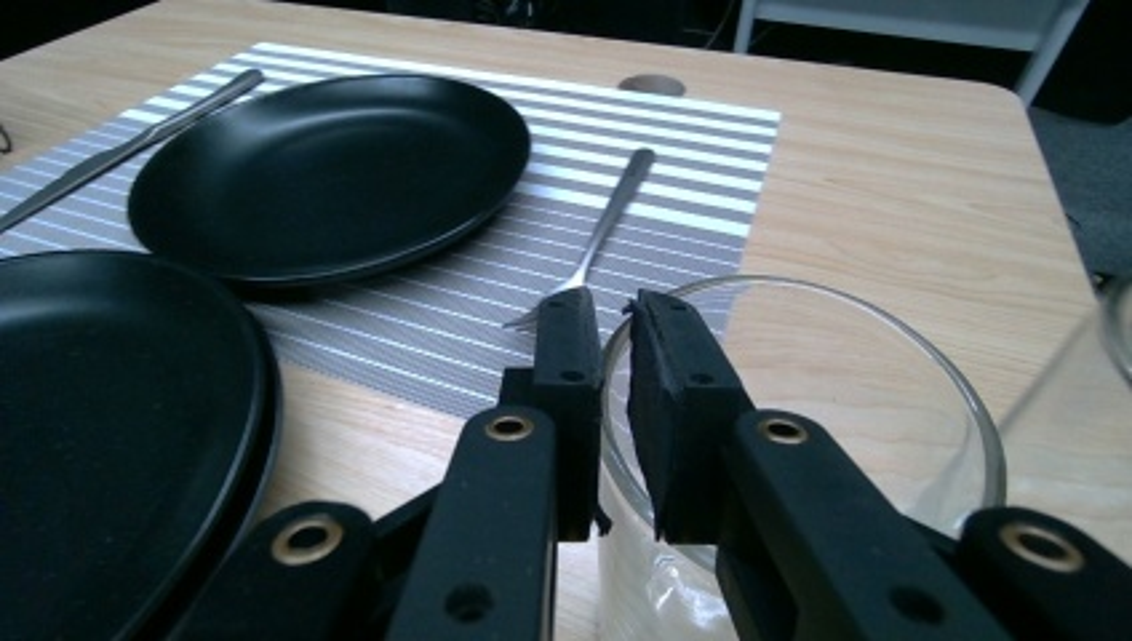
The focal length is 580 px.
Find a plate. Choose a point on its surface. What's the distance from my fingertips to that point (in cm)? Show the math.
Where the fingertips would meet: at (610, 354), depth ≈ 11.2 cm
Plate: at (348, 172), depth ≈ 33.7 cm
Forward = object depth − fingertip depth = 33.7 − 11.2 = 22.5 cm
Right of the fingertips ≈ -13.5 cm
Down from the fingertips ≈ -9.3 cm
Total distance = √(forward² + right² + down²) = √(22.5² + (-13.5)² + (-9.3)²) = 27.8 cm
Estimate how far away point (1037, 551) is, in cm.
5.9
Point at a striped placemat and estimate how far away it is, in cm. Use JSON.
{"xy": [399, 332], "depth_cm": 25.7}
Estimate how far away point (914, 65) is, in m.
1.757
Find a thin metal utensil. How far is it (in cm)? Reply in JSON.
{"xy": [642, 156], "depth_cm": 34.9}
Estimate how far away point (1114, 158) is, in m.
1.500
